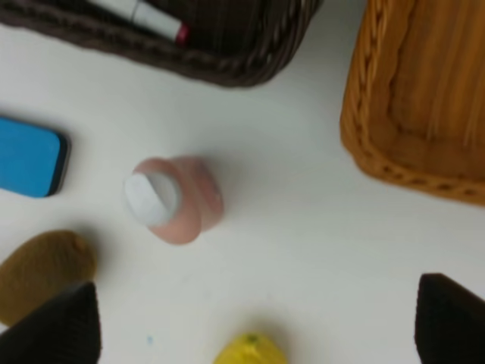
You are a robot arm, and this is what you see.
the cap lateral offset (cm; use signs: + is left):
5.0
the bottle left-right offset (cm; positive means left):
3.2
